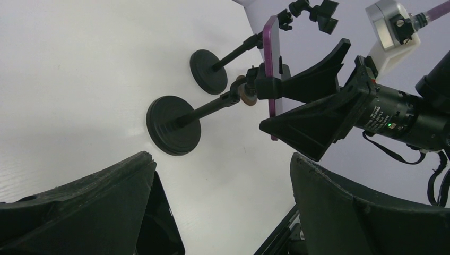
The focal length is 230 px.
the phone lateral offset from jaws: 0.049 metres right
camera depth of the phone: 0.249 metres
